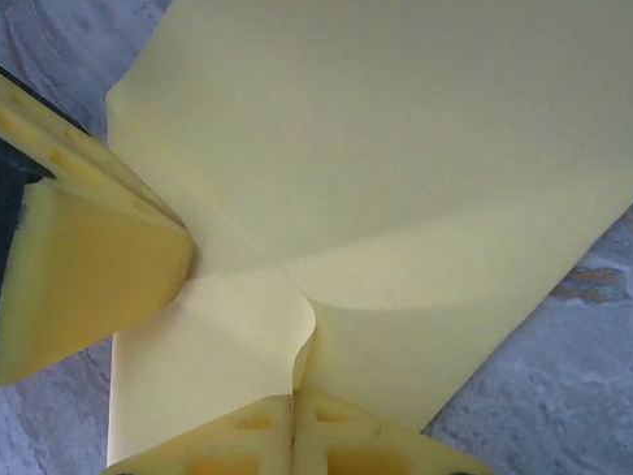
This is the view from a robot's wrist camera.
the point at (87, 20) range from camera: 12 centimetres
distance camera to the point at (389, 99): 9 centimetres
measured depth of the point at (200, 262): 11 centimetres
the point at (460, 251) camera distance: 9 centimetres
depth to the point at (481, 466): 7 centimetres
